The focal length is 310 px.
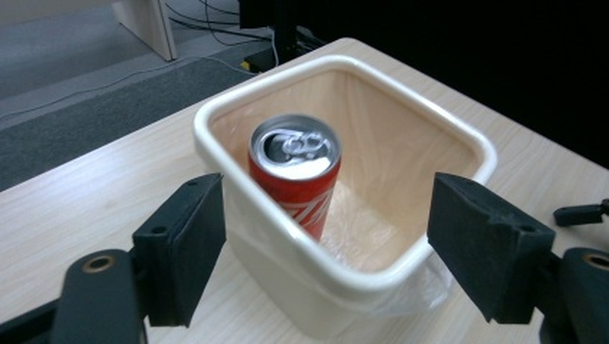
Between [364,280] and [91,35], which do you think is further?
[91,35]

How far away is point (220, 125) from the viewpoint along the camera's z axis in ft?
0.694

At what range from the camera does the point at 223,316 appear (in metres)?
0.262

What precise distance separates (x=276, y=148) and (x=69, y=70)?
1.733 m

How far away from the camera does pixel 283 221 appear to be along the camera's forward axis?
153 mm

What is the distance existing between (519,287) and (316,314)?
16.1 cm

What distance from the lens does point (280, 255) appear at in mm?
173

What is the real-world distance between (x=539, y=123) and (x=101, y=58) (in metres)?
1.836

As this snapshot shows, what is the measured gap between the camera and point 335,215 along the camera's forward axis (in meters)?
0.324

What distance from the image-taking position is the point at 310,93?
0.266 m

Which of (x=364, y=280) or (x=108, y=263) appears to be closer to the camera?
(x=108, y=263)

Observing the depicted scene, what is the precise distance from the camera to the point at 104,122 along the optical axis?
1262 mm

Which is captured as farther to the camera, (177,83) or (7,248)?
(177,83)

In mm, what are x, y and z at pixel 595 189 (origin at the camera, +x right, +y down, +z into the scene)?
(373, 23, 398)

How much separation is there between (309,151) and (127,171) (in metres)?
0.260

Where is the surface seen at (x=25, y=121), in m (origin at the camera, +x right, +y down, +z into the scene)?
(-1.106, -0.203, 1.224)

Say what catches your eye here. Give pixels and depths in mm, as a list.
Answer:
- cream square bin (338, 275): 140 mm
- red drink can (296, 175): 169 mm

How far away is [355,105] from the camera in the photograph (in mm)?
280
